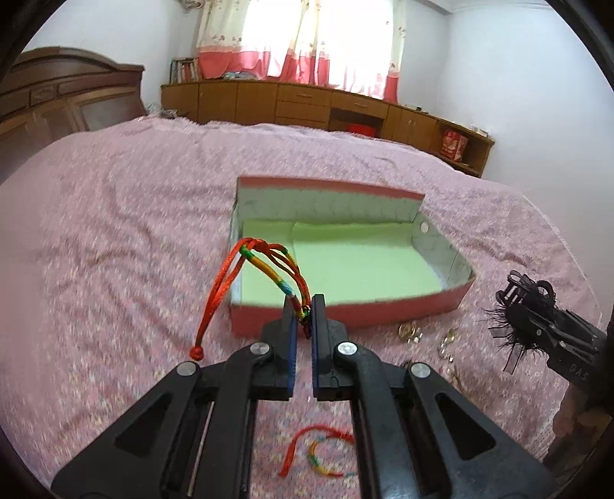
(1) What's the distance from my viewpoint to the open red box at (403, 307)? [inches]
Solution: 8.2 inches
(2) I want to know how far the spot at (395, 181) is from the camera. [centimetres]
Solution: 51.4 centimetres
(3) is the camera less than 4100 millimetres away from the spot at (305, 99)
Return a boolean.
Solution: true
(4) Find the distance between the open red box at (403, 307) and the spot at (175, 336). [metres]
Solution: 0.215 metres
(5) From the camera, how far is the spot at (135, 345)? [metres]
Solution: 0.160 metres
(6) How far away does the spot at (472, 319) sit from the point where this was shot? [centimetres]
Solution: 23.9 centimetres
